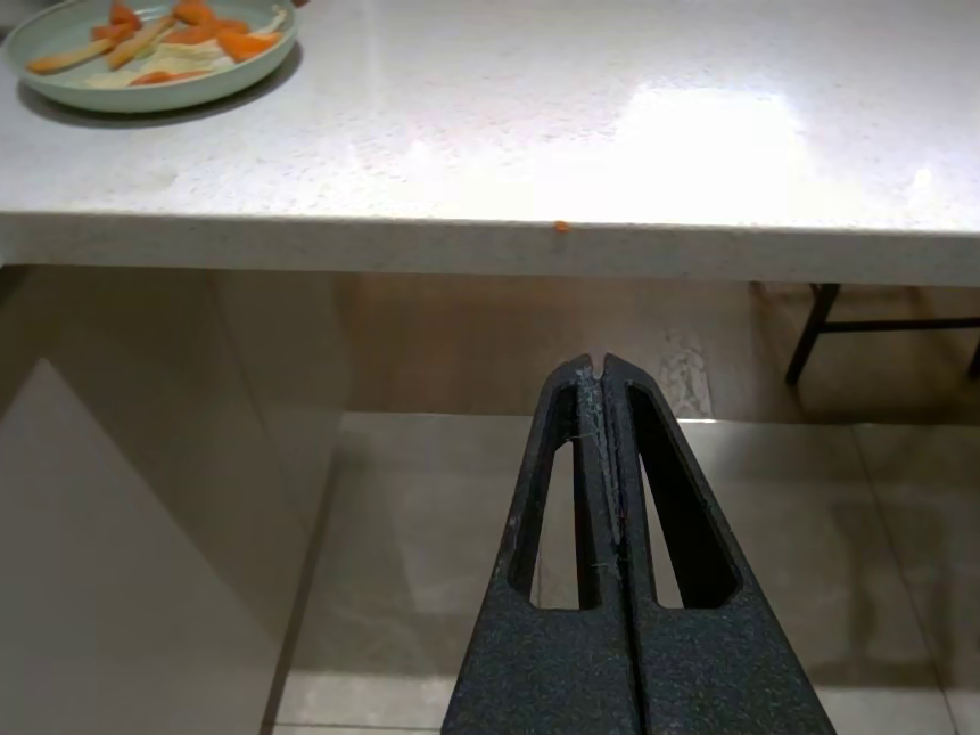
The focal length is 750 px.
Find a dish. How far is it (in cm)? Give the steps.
Location: (106, 55)
Edges: (5, 56), (287, 56)
Size in pixels = 287 - 5 = 282 px
Actual size ~ 20.0 cm
Depth = focal length * actual size / size in pixels = 750 * 20.0 / 282 = 53.2 cm
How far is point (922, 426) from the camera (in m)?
1.516
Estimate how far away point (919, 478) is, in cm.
142.7
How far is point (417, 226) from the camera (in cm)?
43.1
